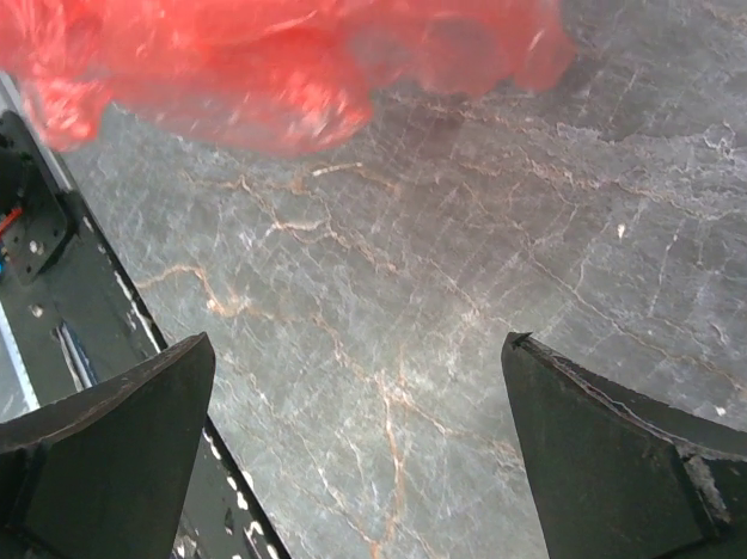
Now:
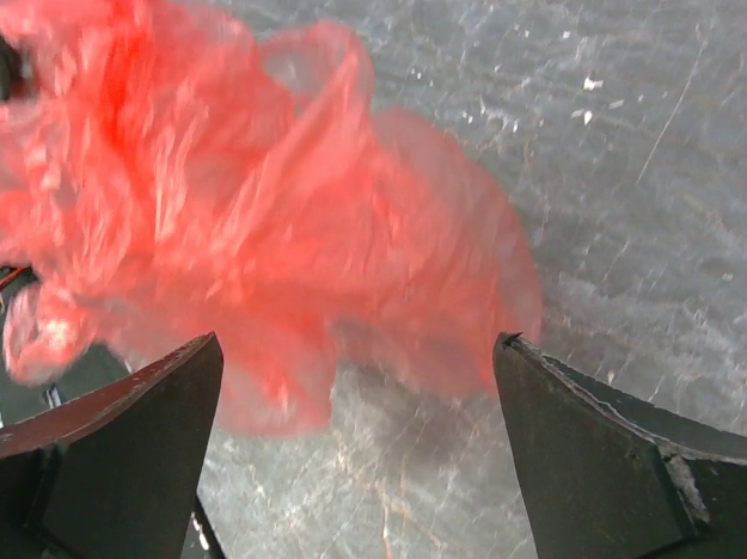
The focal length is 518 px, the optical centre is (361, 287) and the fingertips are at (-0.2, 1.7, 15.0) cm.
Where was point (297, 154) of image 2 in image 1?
out of view
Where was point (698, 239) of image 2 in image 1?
[722, 54]
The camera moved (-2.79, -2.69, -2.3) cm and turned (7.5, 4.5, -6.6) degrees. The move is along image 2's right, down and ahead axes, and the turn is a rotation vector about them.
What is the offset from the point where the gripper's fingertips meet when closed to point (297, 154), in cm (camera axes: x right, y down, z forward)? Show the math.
In image 1: out of view, so can't triangulate
Estimated depth ≈ 14.0 cm
Right of the camera = (x - centre x) × depth / focal length = (297 - 361) × 14.0 / 518 = -1.7 cm
Down from the camera = (y - centre y) × depth / focal length = (154 - 287) × 14.0 / 518 = -3.6 cm
From the fingertips = (right, down, depth) - fingertips = (-1.7, -3.6, 14.0) - (-0.2, 1.7, 15.0) = (-1.5, -5.3, -1.0) cm
Would closing now pinch that exact spot? no
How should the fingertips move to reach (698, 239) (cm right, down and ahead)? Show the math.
In image 1: (722, 54)
Lens distortion: small
Corrected for the turn = (722, 54) rotated by (-7.5, -4.5, 6.6) degrees = (669, 177)
Shift in y = 177 - 239 = -62 px
Pixels from centre = 177 - 287 = -110 px
Depth = (focal length × move down - pixels from centre × move ahead) / shift = (518 × (-2.69) - (-110) × (-2.3)) / (-62) = (-1393.42 - 253) / (-62) = -1646.42 / (-62) = 26.6 cm
Right of the camera ≈ 17.5 cm
Down from the camera ≈ -2.5 cm
From the fingertips = (right, down, depth) - fingertips = (17.5, -2.5, 26.6) - (-0.2, 1.7, 15.0) = (17.7, -4.2, 11.6) cm
Would closing now pinch that exact spot? no
